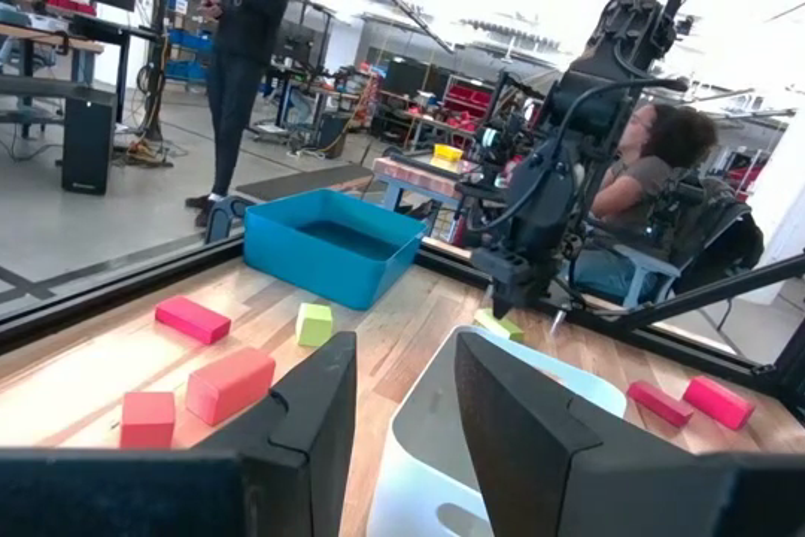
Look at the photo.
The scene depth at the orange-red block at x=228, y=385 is 33.8 centimeters.
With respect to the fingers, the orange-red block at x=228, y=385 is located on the left.
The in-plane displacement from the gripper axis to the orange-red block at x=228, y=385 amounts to 11.0 centimeters to the left and 13.4 centimeters down.
